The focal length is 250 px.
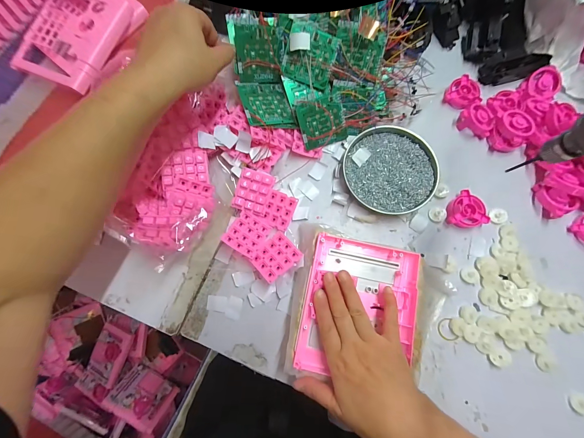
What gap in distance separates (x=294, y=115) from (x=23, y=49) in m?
0.422

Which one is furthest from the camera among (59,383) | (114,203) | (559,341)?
(59,383)

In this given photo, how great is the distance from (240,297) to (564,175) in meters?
0.497

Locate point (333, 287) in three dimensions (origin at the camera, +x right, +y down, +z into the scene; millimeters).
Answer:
(51, 83, 307)

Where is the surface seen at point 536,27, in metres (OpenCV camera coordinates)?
(0.387, -0.305, 0.400)

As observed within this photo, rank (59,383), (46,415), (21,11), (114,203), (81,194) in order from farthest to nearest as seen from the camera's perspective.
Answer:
(59,383), (46,415), (21,11), (114,203), (81,194)

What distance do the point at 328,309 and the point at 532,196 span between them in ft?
1.178

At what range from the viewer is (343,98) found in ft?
1.244

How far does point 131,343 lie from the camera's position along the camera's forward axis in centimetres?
82.4

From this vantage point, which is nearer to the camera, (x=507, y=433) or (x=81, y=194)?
(x=81, y=194)

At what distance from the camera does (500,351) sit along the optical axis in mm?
331

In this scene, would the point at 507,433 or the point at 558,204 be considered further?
the point at 558,204

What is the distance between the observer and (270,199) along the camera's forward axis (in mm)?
363

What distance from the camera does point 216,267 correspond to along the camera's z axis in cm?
36.1

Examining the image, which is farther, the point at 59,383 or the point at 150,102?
the point at 59,383

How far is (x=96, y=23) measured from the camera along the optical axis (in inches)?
15.05

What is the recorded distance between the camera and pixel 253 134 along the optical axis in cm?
34.7

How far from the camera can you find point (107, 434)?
76.8 cm

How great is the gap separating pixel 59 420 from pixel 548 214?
1.325 metres

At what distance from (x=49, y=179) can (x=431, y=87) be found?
51.6 cm

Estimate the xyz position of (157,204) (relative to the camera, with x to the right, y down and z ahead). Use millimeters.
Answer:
(-184, -20, 344)

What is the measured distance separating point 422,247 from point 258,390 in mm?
320

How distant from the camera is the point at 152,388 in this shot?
77.3cm
